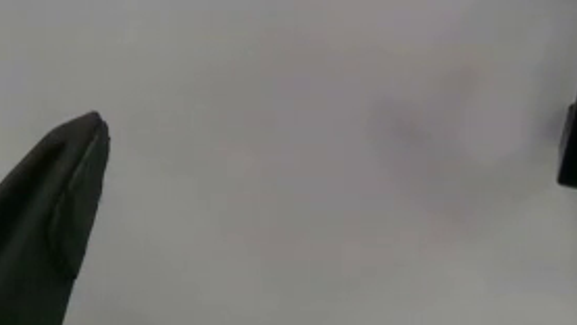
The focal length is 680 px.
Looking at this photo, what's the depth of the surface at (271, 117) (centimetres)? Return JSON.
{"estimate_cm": 26.0}
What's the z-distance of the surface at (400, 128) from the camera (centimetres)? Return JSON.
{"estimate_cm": 23.9}
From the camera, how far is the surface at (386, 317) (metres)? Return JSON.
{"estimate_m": 0.305}
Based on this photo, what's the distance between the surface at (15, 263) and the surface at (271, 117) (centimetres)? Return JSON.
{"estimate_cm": 17.8}
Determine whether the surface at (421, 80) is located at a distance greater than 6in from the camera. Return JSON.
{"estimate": true}
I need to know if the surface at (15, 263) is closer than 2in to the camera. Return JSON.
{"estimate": false}
